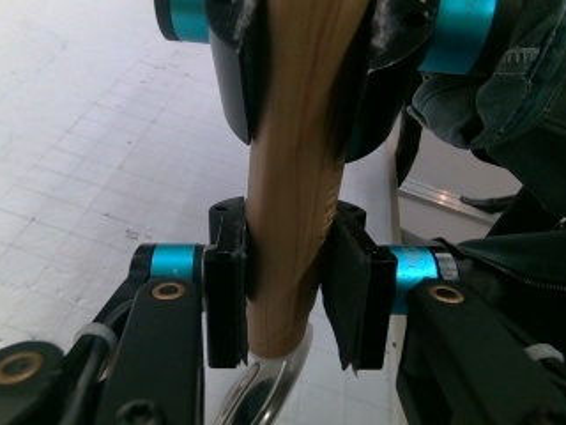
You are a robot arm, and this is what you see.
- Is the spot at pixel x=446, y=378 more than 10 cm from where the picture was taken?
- nope
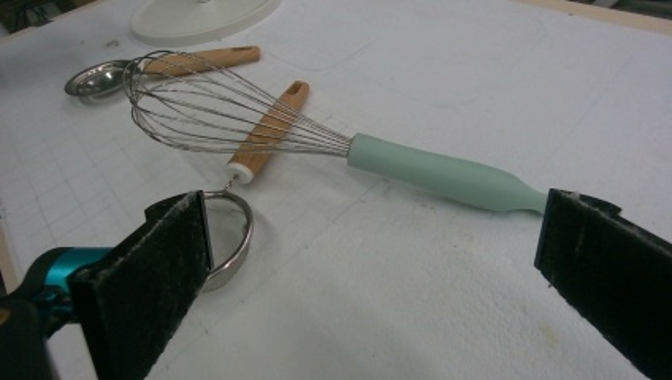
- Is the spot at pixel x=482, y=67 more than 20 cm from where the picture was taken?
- yep
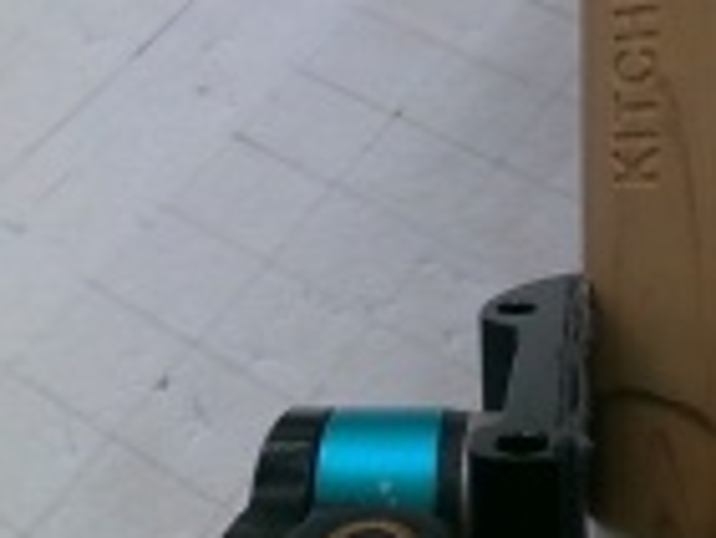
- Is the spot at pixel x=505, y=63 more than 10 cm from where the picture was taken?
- yep
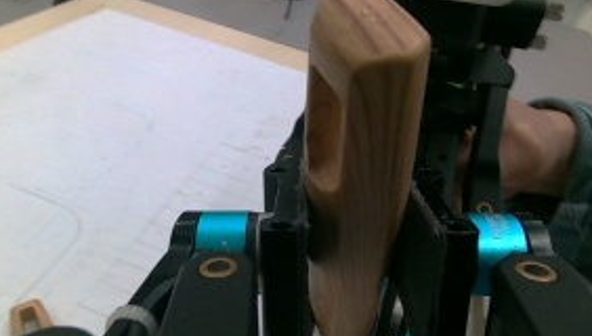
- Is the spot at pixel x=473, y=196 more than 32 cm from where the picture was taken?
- nope
